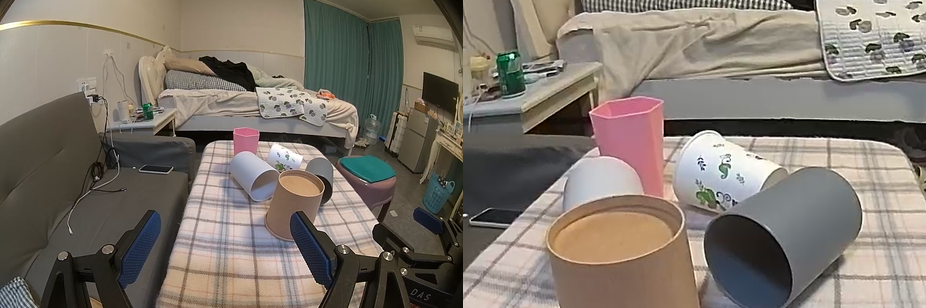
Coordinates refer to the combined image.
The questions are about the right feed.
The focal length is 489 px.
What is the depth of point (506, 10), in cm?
141.6
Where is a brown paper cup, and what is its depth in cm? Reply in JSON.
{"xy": [628, 301], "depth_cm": 22.1}
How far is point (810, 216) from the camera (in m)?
0.307
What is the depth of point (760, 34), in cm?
144.9
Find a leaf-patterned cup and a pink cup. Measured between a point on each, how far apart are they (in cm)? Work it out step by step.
Leaf-patterned cup: pixel (724, 171), depth ≈ 39.8 cm
Pink cup: pixel (628, 141), depth ≈ 41.4 cm
Offset in the image plane ≈ 9.2 cm
Depth offset = 41.4 - 39.8 = 1.6 cm
Straight-line distance = √(offset in the image plane² + depth offset²) = √(9.2² + 1.6²) = 9.3 cm
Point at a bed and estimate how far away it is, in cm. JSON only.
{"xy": [724, 98], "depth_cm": 151.4}
